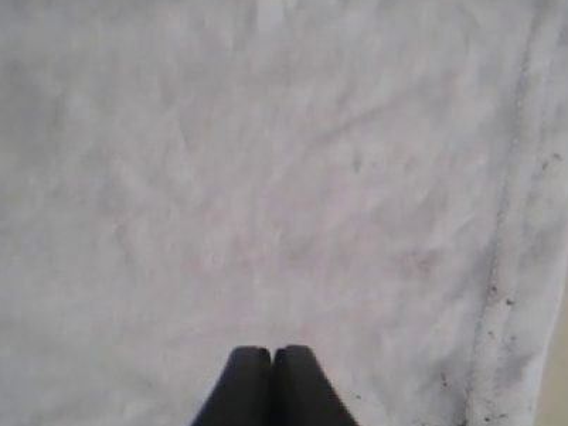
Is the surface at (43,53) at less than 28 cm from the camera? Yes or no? yes
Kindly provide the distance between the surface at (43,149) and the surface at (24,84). roughly 1.9 cm
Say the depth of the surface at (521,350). roughly 20.3 cm
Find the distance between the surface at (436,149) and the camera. roughly 19.6 cm
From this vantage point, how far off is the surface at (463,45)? roughly 19.3 cm
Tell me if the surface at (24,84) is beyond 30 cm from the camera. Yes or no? no
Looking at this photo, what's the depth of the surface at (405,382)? roughly 20.6 cm
